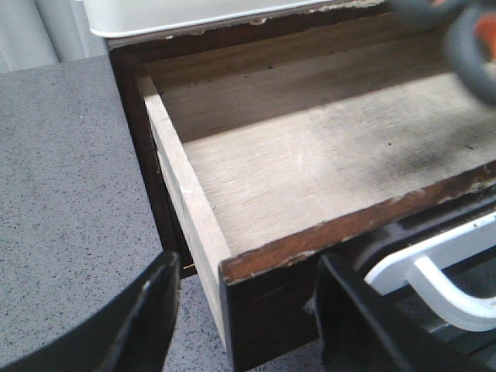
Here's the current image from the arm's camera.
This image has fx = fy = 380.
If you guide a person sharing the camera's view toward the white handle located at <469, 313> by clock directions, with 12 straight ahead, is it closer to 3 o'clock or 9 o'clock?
3 o'clock
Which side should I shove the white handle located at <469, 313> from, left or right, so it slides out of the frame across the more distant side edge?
right
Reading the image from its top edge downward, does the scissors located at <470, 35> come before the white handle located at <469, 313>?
yes
